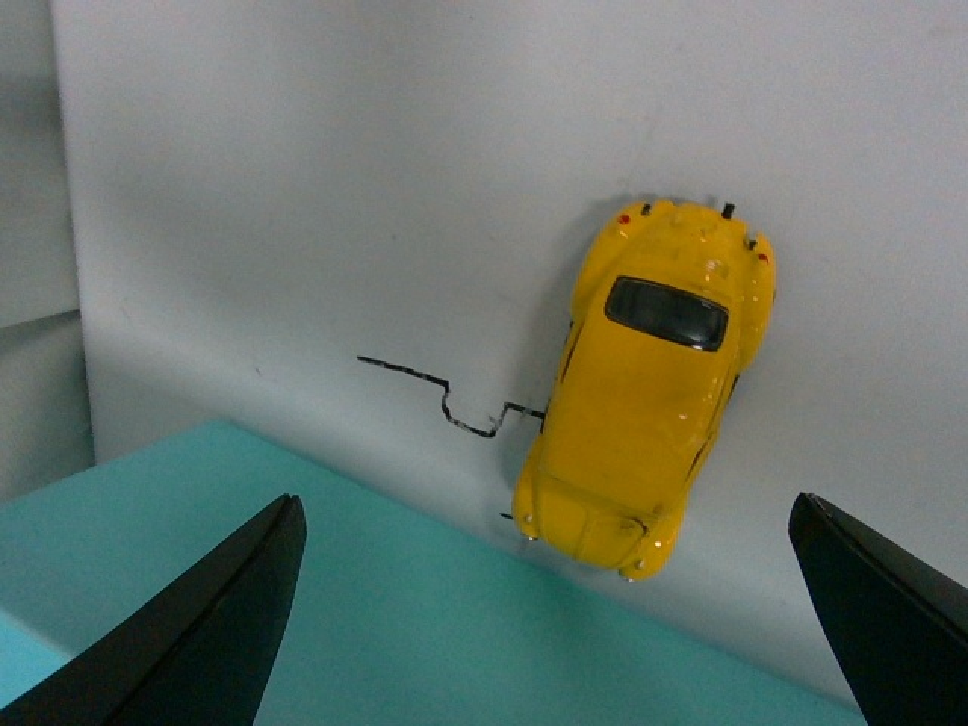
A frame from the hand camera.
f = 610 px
Which side of the yellow beetle toy located at [651, 394] is the midpoint between the thin dark squiggle located at [440, 397] and the yellow beetle toy located at [651, 394], right or left?
=> left
Moving straight from the camera at a steady speed, which of the thin dark squiggle located at [440, 397] or the yellow beetle toy located at [651, 394] would be reached later?
=> the thin dark squiggle
The yellow beetle toy located at [651, 394] never gets reached by a sideways scan starting at the image centre if the scan goes which way, left or right?
=> left
A rope from the camera is just long enough to reach the yellow beetle toy located at [651, 394]. Would it reach the thin dark squiggle located at [440, 397] too?
=> no
